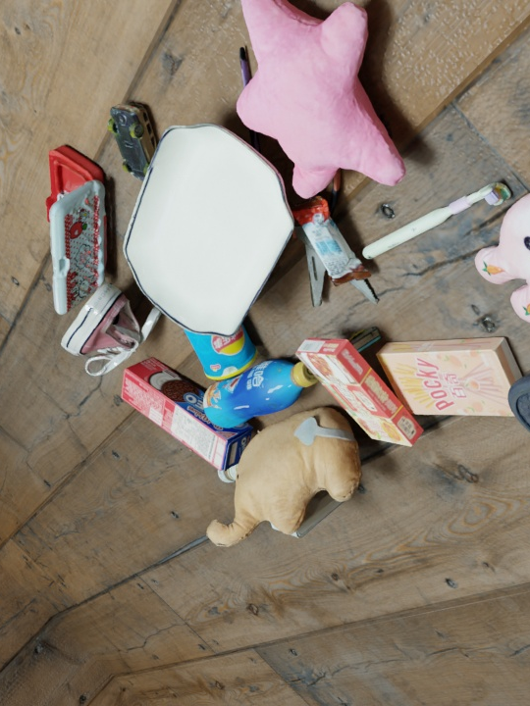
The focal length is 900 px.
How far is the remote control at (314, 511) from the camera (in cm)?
116.8
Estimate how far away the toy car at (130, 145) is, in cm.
99.1
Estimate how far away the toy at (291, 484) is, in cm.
112.3
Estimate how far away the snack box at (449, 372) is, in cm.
93.8
